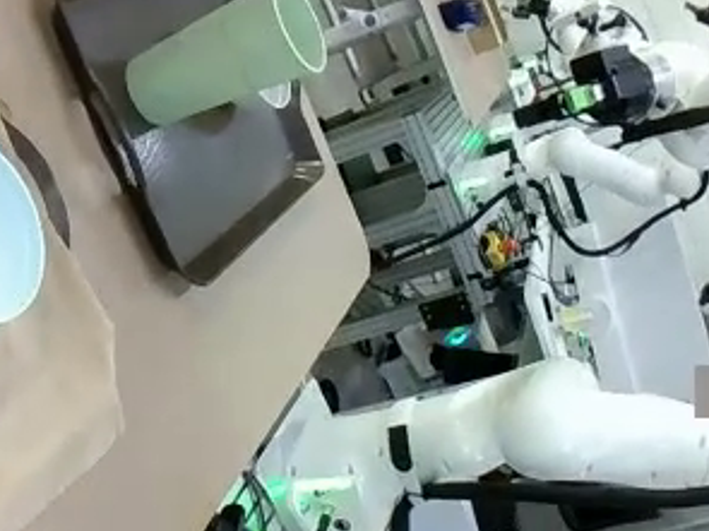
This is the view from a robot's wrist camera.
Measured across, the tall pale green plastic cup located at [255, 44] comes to 7 centimeters.
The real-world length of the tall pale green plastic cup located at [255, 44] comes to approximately 18 centimeters.
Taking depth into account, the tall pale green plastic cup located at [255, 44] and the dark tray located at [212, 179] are 19 centimeters apart.
